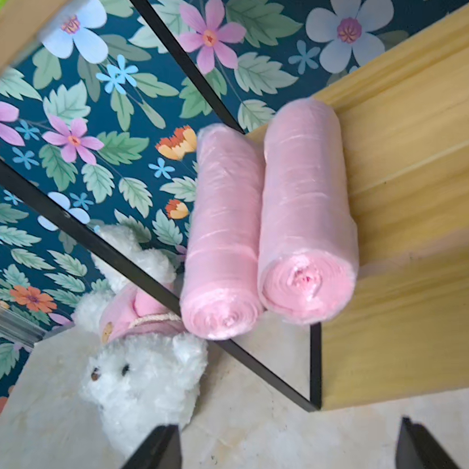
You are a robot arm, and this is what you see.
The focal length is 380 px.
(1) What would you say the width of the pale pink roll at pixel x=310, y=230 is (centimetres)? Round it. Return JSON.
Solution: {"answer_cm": 4}
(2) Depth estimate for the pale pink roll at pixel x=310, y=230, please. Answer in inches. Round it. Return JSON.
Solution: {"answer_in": 7}
